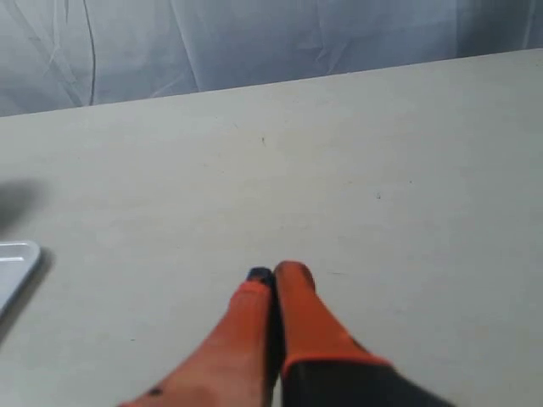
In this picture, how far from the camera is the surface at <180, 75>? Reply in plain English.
The surface at <180, 75> lies at roughly 81.8 centimetres from the camera.
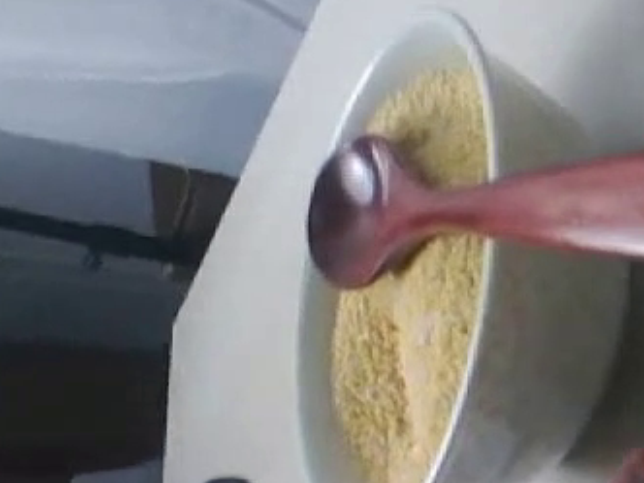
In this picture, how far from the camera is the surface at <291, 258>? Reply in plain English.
The surface at <291, 258> lies at roughly 52.8 centimetres from the camera.
